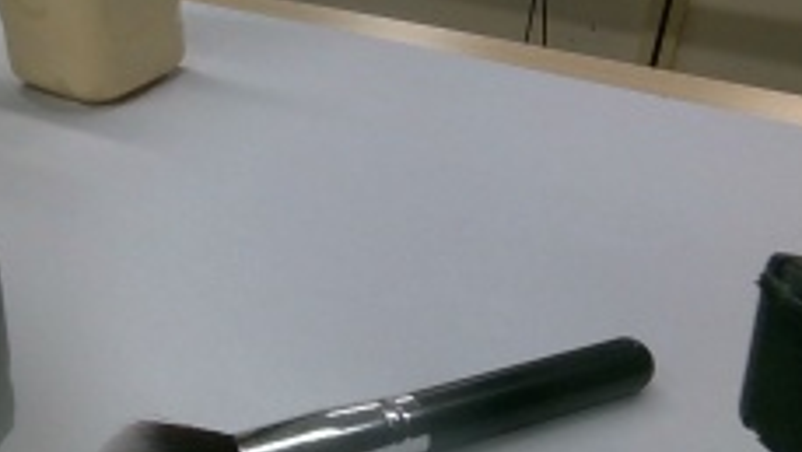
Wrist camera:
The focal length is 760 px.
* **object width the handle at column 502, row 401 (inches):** 0.7
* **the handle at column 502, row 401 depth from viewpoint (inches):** 8.4
